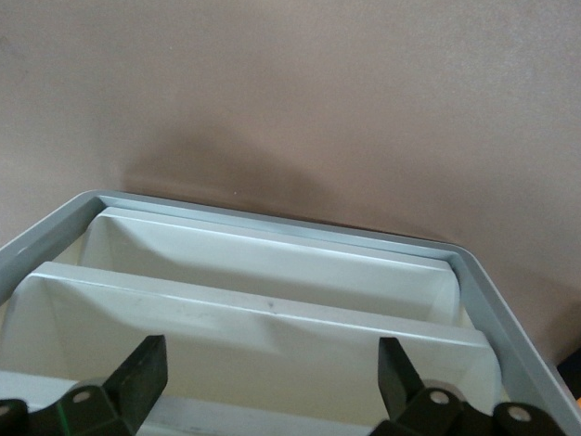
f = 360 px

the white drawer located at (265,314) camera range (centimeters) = 19
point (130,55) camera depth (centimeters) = 23
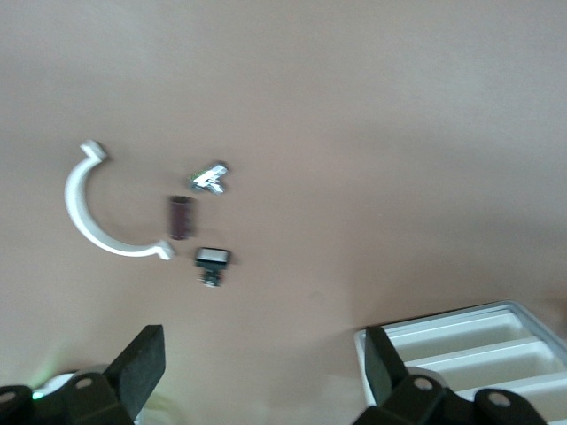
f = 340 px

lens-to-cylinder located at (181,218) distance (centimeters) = 50
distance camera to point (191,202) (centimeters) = 52
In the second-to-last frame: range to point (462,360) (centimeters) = 19
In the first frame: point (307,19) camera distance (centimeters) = 21
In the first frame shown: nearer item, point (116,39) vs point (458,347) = point (458,347)
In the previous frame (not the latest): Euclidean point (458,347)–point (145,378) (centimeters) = 15
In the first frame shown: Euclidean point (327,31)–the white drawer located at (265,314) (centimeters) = 16
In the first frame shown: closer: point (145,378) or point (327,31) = point (145,378)
